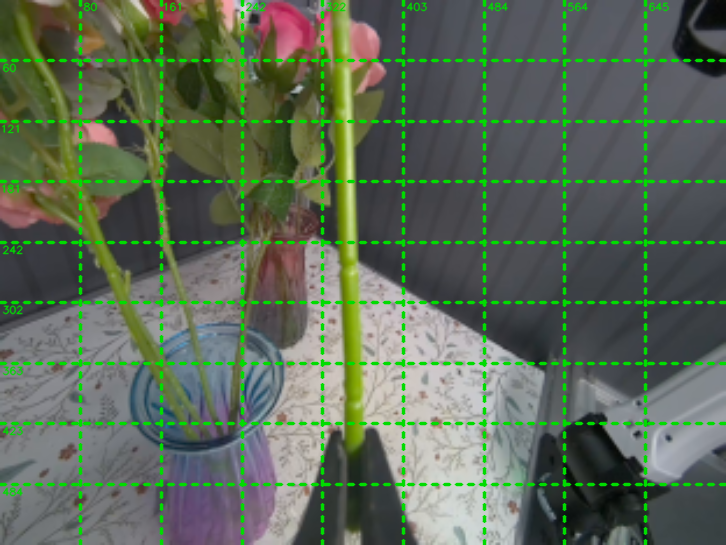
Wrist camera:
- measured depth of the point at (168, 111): 23.2 cm
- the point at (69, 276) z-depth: 51.3 cm
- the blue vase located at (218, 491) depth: 24.0 cm
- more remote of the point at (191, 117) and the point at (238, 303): The point at (238, 303)
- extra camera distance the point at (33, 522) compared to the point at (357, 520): 21.4 cm
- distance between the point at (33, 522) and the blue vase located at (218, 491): 22.9 cm
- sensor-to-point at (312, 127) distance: 24.8 cm
